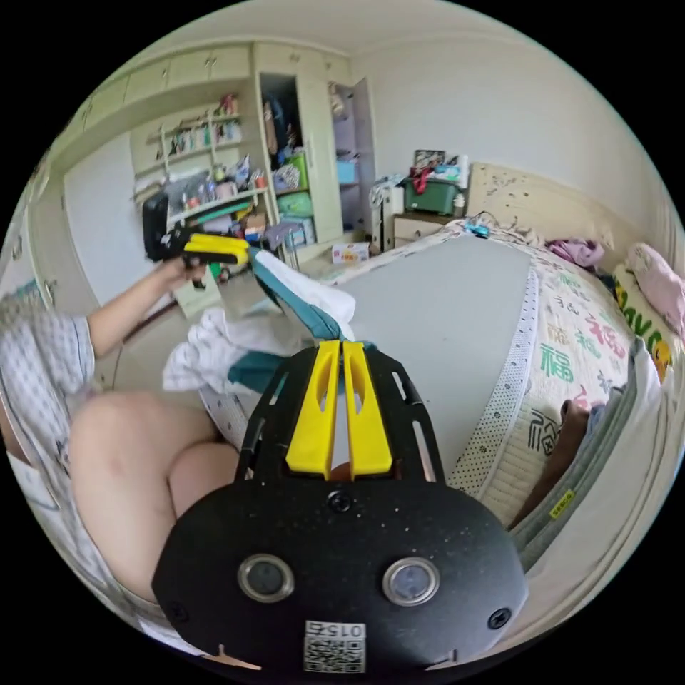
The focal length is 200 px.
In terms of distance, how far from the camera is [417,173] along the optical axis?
1462mm

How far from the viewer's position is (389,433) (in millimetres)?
67

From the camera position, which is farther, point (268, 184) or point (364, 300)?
point (268, 184)

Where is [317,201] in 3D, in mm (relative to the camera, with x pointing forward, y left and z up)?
(2011, 311, 1686)

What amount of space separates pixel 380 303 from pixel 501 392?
0.333 metres

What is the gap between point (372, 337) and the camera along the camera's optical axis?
39.6 cm

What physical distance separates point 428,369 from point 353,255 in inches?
78.43

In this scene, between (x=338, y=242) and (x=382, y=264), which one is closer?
(x=382, y=264)

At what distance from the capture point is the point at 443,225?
1.404m

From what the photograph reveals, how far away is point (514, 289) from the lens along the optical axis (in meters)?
0.520

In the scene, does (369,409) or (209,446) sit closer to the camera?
(369,409)

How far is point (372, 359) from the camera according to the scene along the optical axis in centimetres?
10.1

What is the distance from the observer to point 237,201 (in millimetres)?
1610

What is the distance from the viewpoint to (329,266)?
2.117 meters

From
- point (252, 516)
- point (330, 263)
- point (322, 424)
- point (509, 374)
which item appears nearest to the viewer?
point (252, 516)

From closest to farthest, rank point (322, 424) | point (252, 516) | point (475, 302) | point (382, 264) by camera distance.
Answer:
point (252, 516)
point (322, 424)
point (475, 302)
point (382, 264)

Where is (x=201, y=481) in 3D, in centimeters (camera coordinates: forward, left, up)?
(19.4, 19.2, -18.5)

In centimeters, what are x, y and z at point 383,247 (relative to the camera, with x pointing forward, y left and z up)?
(207.2, -44.7, 109.1)

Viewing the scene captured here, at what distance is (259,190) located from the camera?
1.568 meters

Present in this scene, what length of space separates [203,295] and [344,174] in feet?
7.455

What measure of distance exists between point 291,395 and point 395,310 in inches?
16.52

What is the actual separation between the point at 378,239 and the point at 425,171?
2.959ft

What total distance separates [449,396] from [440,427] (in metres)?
0.057
